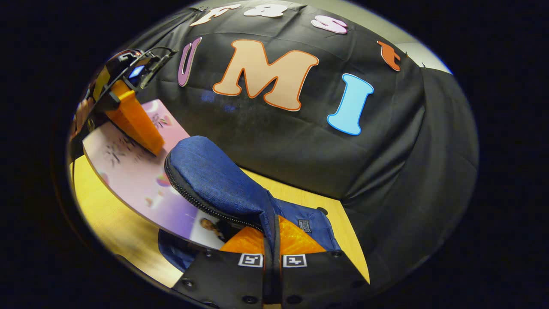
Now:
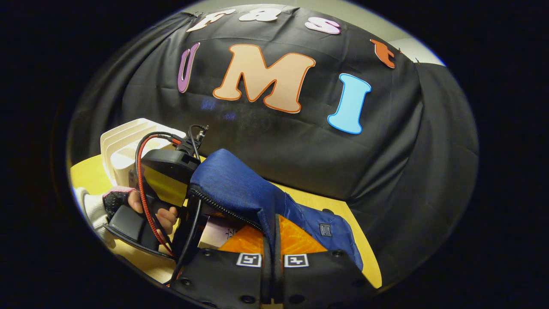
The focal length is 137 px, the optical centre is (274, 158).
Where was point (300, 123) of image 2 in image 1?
[299, 121]
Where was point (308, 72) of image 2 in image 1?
[310, 71]
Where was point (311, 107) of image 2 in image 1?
[311, 106]
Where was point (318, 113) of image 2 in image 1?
[318, 112]
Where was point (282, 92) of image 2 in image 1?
[283, 89]
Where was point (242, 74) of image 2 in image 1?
[243, 69]
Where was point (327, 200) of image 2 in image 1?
[322, 198]
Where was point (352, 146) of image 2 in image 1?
[349, 147]
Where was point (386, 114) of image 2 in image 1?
[386, 117]
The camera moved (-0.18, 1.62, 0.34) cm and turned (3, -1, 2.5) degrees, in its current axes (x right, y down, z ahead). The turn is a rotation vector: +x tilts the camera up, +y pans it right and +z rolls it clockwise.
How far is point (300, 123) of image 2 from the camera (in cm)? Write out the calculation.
Same point in image 1: (299, 121)
Lens distortion: too large to triangulate
Depth by eye: about 51.9 cm
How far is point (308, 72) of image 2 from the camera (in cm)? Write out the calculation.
Same point in image 1: (310, 71)
Lens distortion: too large to triangulate
Depth by eye: about 43.2 cm
